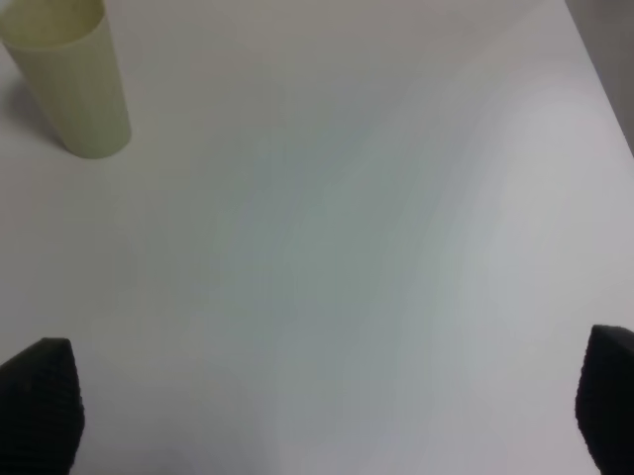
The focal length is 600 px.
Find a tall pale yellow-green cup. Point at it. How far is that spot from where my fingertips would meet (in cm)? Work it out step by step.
Where the fingertips would meet: pixel (331, 388), depth ≈ 12.0 cm
Tall pale yellow-green cup: pixel (57, 25), depth ≈ 42.7 cm
Forward = object depth - fingertip depth = 42.7 - 12.0 = 30.7 cm
Right of the fingertips ≈ -18.5 cm
Down from the fingertips ≈ -17.9 cm
Total distance = sqrt(forward^2 + right^2 + down^2) = sqrt(30.7^2 + (-18.5)^2 + (-17.9)^2) = 40.1 cm
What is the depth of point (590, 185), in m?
0.504
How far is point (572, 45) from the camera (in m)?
0.627
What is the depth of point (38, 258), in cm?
41.4
